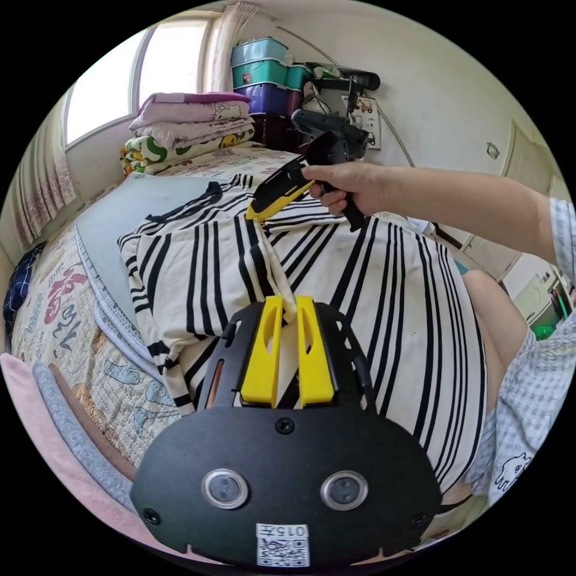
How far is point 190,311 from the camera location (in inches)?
6.59

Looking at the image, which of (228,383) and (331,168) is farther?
(331,168)

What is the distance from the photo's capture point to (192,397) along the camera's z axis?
12.6 cm

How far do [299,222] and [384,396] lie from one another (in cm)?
30.2

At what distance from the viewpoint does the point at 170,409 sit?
0.129m

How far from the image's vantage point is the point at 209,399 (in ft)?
0.191

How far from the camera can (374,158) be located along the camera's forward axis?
1.492 meters

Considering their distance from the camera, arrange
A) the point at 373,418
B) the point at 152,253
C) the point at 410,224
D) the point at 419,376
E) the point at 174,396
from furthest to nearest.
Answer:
the point at 410,224 → the point at 152,253 → the point at 419,376 → the point at 174,396 → the point at 373,418

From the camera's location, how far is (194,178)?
0.494m

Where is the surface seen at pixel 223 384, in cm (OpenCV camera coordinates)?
(-2.8, 3.9, 6.3)

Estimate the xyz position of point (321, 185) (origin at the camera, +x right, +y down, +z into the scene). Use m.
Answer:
(0.044, -0.148, 0.201)

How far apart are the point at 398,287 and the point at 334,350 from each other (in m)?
0.221

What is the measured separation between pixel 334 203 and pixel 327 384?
0.226m

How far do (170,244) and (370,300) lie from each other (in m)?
0.320

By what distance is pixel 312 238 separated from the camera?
0.927 feet

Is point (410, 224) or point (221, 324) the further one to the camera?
point (410, 224)

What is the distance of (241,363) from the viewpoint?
2.83 inches

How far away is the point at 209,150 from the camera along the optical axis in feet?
2.673

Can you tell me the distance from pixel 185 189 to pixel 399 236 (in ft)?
2.092

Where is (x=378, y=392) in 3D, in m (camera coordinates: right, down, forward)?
(0.094, 0.104, 0.144)

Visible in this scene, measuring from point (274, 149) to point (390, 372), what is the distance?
1961mm

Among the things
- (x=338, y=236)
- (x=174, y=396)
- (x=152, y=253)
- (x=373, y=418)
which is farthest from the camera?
(x=338, y=236)
